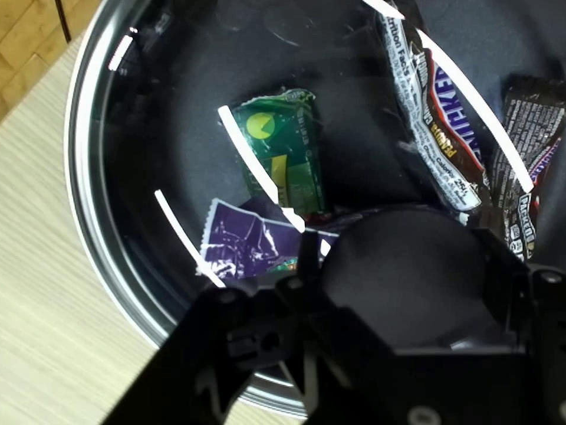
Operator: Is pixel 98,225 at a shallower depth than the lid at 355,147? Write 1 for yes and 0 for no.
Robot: 1
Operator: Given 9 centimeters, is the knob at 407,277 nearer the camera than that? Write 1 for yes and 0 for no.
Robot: 0
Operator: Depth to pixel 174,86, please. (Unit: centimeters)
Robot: 23.8 centimeters
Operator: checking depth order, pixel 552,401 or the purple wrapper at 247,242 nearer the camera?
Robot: Pixel 552,401
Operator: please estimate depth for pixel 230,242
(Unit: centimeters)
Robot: 21.0 centimeters
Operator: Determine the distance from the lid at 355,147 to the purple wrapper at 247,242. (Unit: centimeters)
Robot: 8.8 centimeters
